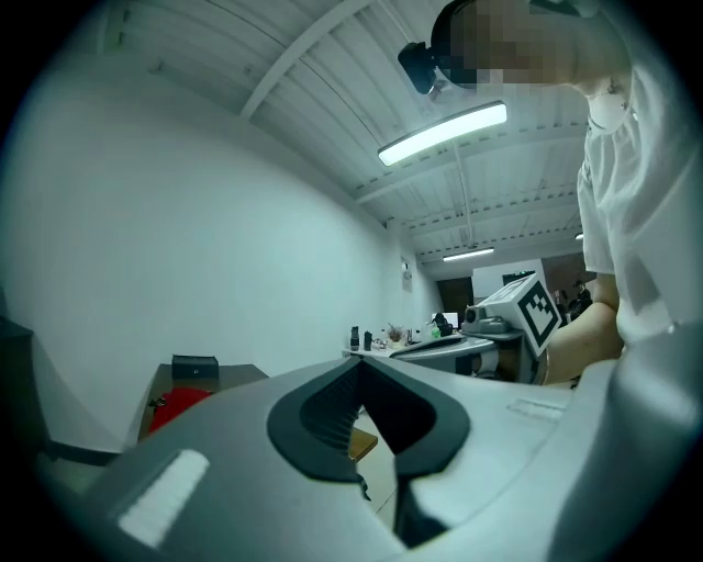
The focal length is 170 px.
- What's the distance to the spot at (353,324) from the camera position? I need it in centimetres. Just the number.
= 186.2
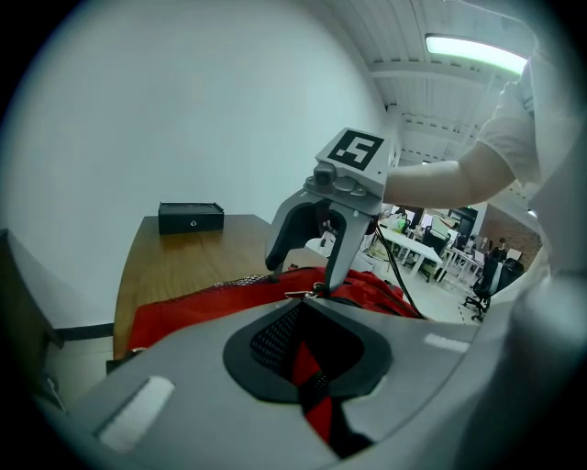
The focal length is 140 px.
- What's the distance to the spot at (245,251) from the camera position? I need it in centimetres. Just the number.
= 42.8
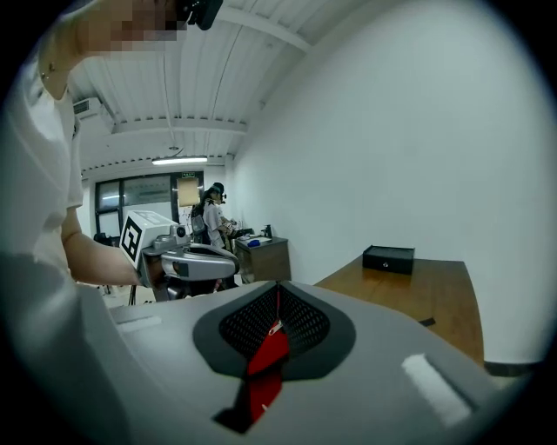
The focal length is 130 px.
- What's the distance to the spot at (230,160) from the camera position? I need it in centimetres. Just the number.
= 355.8
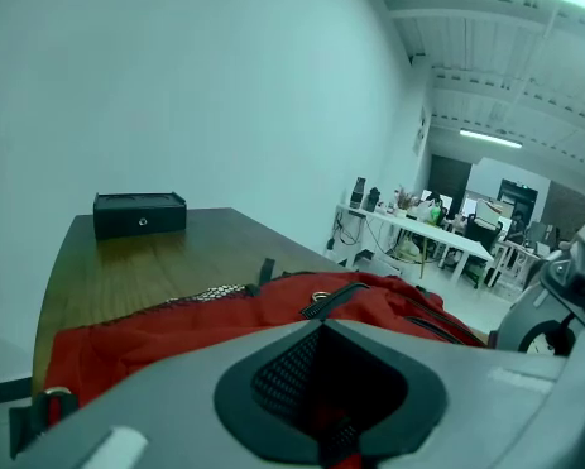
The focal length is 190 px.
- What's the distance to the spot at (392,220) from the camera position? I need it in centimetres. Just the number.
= 131.6
